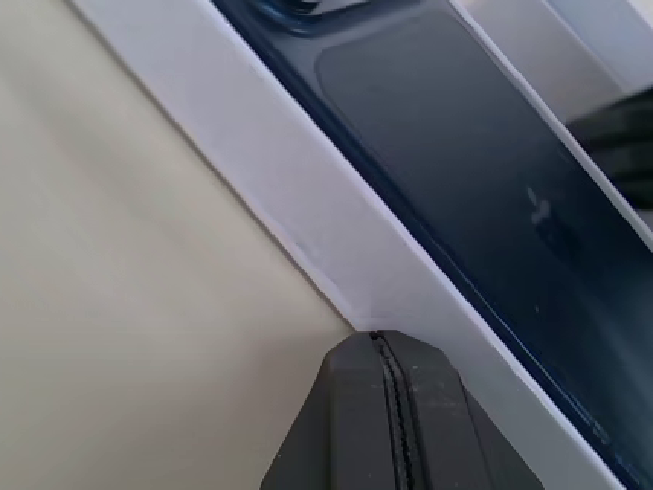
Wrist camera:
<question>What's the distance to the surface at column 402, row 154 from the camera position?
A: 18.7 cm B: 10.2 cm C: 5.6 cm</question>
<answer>B</answer>
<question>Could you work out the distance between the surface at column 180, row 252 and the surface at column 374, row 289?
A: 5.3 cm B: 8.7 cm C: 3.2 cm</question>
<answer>C</answer>
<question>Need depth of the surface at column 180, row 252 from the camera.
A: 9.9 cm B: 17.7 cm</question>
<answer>A</answer>
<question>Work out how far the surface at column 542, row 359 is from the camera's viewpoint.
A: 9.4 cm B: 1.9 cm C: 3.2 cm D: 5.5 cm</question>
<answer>A</answer>
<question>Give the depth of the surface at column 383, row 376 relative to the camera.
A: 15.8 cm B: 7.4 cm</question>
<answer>B</answer>
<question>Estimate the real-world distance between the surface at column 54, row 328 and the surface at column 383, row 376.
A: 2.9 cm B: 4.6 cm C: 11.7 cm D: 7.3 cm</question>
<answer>B</answer>
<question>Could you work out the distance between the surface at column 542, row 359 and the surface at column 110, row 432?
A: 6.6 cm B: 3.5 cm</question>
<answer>A</answer>
